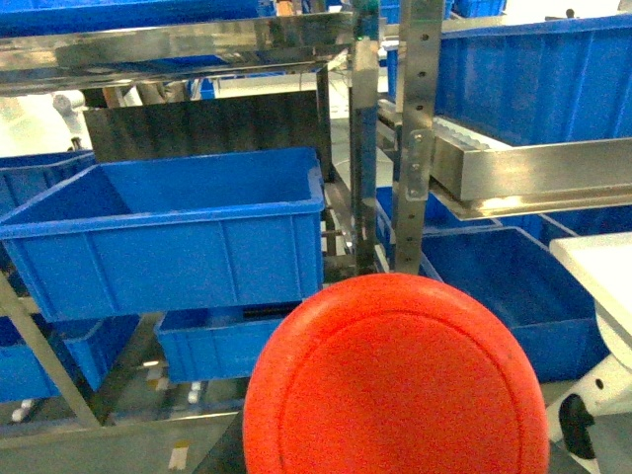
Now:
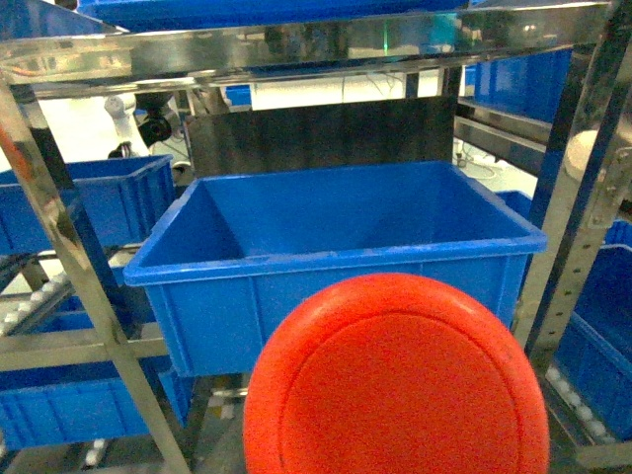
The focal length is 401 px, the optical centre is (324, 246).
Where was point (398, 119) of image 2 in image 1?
[268, 112]
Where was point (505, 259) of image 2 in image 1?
[289, 217]
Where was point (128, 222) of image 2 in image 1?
hidden
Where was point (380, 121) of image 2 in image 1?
[252, 114]
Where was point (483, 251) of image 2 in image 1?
[264, 210]
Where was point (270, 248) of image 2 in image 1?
hidden
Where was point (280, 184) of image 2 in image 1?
[168, 168]
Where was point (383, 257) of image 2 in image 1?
[183, 215]
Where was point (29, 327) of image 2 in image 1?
out of view
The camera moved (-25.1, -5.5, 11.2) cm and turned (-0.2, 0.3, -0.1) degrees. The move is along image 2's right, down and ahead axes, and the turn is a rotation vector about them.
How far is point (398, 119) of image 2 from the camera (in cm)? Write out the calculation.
In image 1: (268, 112)
Lens distortion: small
Corrected for the turn = (268, 112) rotated by (0.2, -0.3, 0.1) degrees = (266, 110)
Shift in x = 266 - 398 = -132 px
Pixels from centre = 266 - 324 = -58 px
Depth = (focal length * move right - pixels from centre * move ahead) / shift = (401 * (-25.1) - (-58) * 11.2) / (-132) = (-10065.1 - (-649.6)) / (-132) = -9415.5 / (-132) = 71.3 cm
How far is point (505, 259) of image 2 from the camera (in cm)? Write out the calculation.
In image 1: (289, 217)
Lens distortion: small
Corrected for the turn = (289, 217) rotated by (0.2, -0.3, 0.1) degrees = (287, 216)
Shift in x = 287 - 505 = -218 px
Pixels from centre = 287 - 324 = -37 px
Depth = (focal length * move right - pixels from centre * move ahead) / shift = (401 * (-25.1) - (-37) * 11.2) / (-218) = (-10065.1 - (-414.4)) / (-218) = -9650.7 / (-218) = 44.3 cm
